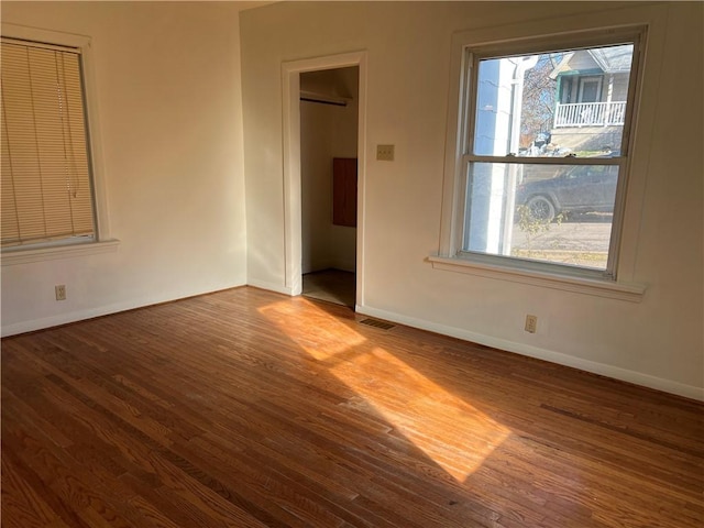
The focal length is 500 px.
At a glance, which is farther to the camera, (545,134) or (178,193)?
(178,193)

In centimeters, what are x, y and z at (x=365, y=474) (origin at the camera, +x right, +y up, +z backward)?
(6, -89, -211)

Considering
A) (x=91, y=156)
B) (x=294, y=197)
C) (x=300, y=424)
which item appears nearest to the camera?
(x=300, y=424)

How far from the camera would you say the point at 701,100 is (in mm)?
2555

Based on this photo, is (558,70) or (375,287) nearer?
(558,70)

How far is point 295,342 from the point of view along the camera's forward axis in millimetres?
3562

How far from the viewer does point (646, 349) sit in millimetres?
2908

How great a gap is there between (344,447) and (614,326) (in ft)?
5.89

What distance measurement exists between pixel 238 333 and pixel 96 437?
145cm

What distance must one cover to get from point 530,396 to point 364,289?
1.70 m

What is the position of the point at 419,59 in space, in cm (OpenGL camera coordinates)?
(47, 142, -349)

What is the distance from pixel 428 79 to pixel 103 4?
2.46 meters

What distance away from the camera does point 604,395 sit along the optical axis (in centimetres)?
283

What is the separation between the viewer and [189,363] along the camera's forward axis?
10.5 ft

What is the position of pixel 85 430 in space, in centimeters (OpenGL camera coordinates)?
(-128, -80, -240)

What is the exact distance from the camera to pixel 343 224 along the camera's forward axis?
5.81 m

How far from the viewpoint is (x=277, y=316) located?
4137 mm

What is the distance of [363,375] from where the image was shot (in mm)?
3045

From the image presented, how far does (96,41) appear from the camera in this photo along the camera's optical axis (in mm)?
3715

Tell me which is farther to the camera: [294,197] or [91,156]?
[294,197]

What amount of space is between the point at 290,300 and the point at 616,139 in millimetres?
2887

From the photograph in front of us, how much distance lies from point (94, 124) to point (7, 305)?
1451 millimetres

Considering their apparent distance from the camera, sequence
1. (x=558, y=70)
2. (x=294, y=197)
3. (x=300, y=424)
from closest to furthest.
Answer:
(x=300, y=424) → (x=558, y=70) → (x=294, y=197)
